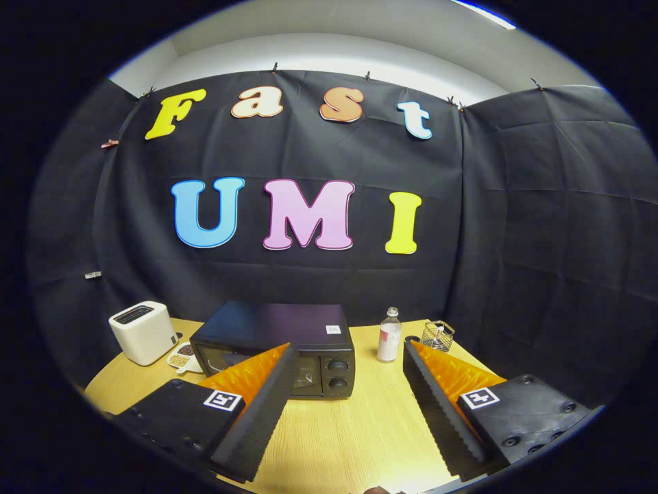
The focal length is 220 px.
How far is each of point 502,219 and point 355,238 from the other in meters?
0.74

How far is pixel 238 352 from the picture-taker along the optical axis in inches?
14.63

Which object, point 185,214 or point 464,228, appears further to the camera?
point 464,228

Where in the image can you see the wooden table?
[350,432]

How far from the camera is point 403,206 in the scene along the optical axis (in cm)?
100.7

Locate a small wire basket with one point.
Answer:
(437,335)

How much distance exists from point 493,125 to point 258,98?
128.2 cm

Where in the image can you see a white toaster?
(142, 331)

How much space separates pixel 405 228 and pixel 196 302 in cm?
104.8

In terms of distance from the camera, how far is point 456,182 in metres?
1.06

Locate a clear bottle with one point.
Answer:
[388, 335]

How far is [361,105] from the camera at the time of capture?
0.95m

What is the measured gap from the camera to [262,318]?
0.51 m

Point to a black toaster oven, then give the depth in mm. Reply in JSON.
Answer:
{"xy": [298, 320], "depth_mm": 502}

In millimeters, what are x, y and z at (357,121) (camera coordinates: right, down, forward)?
(123, -713, 944)

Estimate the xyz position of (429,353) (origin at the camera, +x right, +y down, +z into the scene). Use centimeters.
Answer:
(5.8, 7.2, 10.9)

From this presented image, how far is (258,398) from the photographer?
0.07 m

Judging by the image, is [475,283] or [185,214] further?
[475,283]

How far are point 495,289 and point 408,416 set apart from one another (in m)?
0.86

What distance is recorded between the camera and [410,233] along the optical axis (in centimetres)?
102.4

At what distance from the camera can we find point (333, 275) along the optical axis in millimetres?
968
